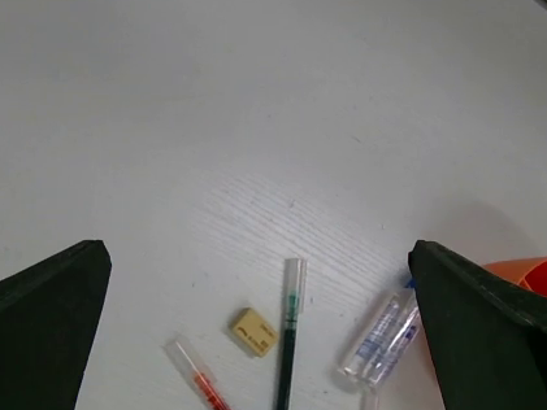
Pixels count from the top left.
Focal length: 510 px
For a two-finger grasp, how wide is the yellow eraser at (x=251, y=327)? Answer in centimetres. 2.4 centimetres.
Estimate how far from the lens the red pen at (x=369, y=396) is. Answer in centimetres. 41.4 centimetres.
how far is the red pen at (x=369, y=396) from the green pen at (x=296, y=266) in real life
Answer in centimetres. 12.3 centimetres.
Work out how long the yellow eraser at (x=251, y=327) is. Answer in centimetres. 3.3 centimetres.
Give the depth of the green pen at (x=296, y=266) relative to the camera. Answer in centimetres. 41.0 centimetres.
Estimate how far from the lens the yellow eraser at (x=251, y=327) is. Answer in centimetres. 37.7 centimetres.
